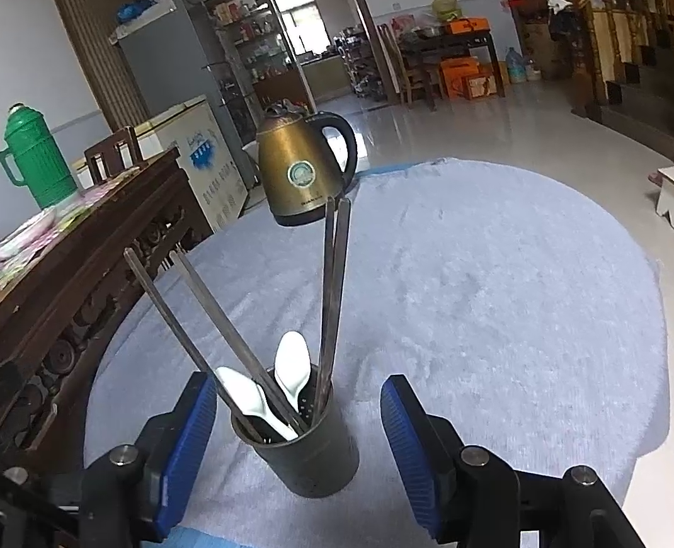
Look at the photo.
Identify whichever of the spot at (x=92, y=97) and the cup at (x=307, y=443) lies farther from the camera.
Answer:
The spot at (x=92, y=97) is further.
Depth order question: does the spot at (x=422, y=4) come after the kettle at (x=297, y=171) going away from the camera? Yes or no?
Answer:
Yes.
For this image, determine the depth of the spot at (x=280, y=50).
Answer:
The spot at (x=280, y=50) sits about 3.95 m away.
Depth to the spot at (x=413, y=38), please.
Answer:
Depth: 3.43 m.
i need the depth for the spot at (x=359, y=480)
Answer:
0.28 m.
